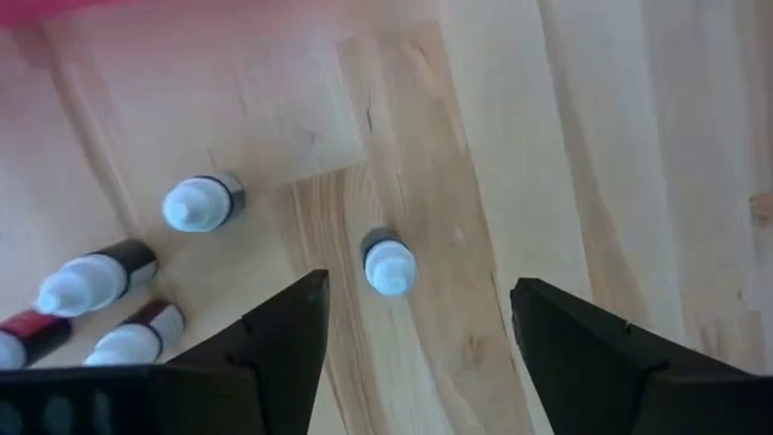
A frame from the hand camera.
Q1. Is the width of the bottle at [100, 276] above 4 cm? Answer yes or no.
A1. no

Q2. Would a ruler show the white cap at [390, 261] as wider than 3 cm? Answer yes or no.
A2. no

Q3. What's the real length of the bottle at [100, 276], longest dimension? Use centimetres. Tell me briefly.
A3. Somewhere around 4.4 cm.

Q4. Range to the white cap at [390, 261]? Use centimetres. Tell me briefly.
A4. Estimated at 13.0 cm.

